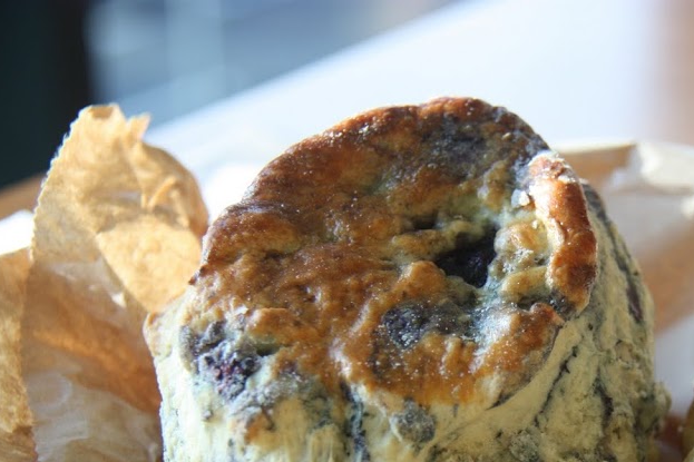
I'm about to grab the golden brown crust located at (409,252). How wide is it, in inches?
2.4
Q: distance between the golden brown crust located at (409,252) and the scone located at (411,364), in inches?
1.0
